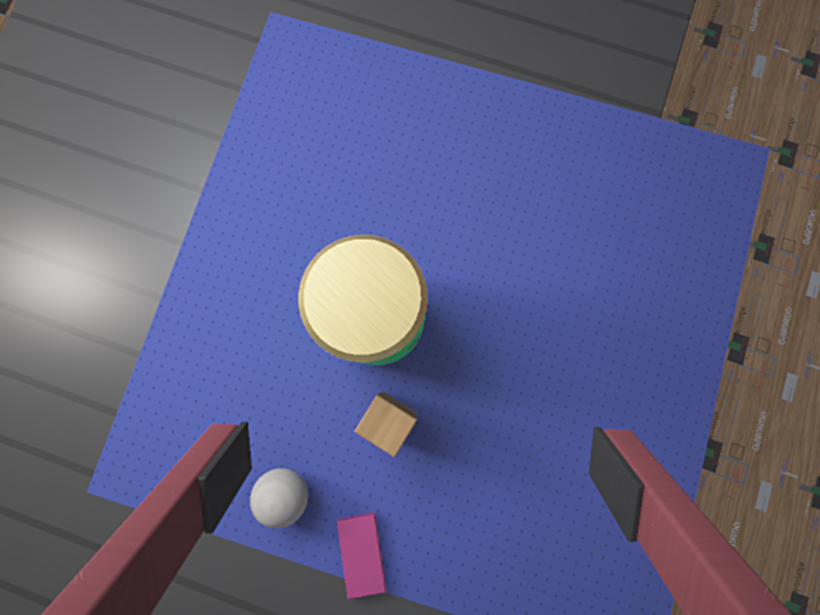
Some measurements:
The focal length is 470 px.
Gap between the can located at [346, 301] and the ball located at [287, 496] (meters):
0.091
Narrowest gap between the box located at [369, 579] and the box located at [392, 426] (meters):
0.053
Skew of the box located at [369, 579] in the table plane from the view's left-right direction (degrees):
80
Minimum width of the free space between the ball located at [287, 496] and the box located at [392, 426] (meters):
0.058
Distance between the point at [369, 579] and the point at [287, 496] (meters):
0.088
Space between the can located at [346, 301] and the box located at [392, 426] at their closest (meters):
0.020
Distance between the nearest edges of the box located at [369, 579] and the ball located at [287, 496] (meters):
0.026
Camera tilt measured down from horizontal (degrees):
82
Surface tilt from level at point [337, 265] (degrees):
0
